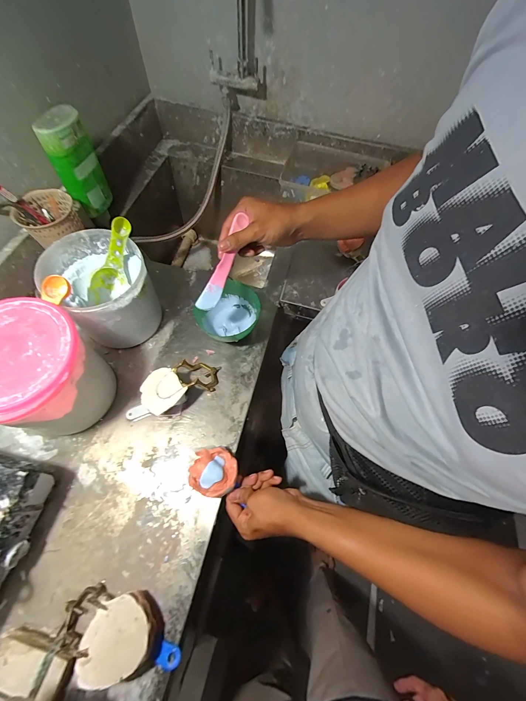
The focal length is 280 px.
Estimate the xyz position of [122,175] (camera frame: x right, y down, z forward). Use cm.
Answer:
(-37.7, -46.9, 74.7)

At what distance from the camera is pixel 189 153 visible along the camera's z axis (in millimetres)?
826

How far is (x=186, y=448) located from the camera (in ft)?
1.56

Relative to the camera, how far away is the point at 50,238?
512 millimetres

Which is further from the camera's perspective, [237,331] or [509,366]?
[237,331]

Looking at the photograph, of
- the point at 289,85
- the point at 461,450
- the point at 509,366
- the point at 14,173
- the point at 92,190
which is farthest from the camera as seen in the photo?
the point at 289,85

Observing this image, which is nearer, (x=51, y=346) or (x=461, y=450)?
(x=461, y=450)

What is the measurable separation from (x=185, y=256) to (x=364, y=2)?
763mm

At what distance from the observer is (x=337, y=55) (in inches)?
25.65

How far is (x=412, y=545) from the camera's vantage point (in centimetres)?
32.0

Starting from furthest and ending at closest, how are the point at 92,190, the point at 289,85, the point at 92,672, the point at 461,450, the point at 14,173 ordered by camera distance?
the point at 289,85 → the point at 92,190 → the point at 14,173 → the point at 92,672 → the point at 461,450

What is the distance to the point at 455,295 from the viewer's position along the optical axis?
0.20 meters

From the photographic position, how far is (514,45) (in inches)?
7.36

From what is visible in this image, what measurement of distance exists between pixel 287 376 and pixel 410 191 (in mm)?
398

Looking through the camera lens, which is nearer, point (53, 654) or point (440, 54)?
point (53, 654)

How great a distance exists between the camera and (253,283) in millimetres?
1026

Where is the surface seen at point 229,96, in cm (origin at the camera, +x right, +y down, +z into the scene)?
(-8.4, -63.2, 69.6)

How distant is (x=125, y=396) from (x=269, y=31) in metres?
0.87

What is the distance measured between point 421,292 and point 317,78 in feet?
2.55

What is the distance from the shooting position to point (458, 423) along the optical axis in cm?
20.4

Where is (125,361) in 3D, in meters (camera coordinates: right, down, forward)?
(-0.268, 0.022, 0.544)

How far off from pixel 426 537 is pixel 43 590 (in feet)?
1.67

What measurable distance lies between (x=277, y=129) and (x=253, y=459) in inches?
45.31
